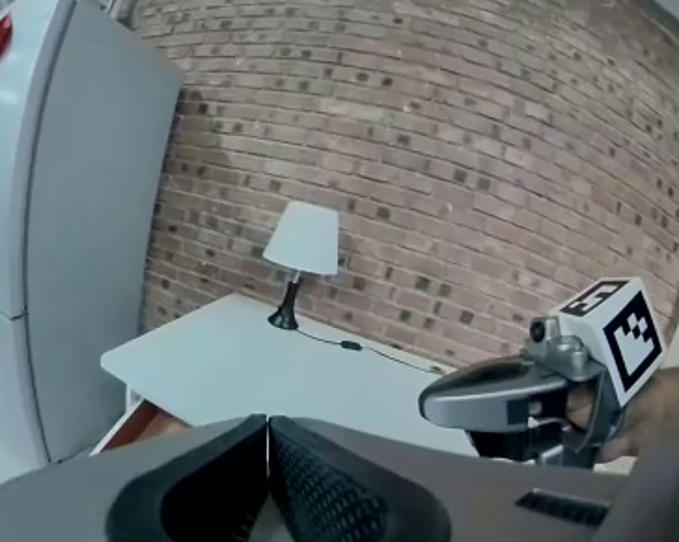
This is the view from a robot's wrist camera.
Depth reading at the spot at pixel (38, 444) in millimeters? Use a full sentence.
By my estimate, the spot at pixel (38, 444) is 475 millimeters from the camera.
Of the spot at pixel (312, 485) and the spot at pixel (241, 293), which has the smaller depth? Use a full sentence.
Between the spot at pixel (312, 485) and the spot at pixel (241, 293), the lens is nearest to the spot at pixel (312, 485).
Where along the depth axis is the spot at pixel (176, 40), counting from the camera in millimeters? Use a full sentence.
The depth of the spot at pixel (176, 40) is 831 millimeters.
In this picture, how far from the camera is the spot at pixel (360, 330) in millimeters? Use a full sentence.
The distance from the camera to the spot at pixel (360, 330) comes out to 965 millimeters.
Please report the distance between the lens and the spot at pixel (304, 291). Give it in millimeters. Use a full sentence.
In camera coordinates, the spot at pixel (304, 291) has a depth of 955 millimeters.
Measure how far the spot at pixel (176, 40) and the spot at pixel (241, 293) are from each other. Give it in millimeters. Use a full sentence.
The distance separating the spot at pixel (176, 40) and the spot at pixel (241, 293) is roughly 1092 millimeters.
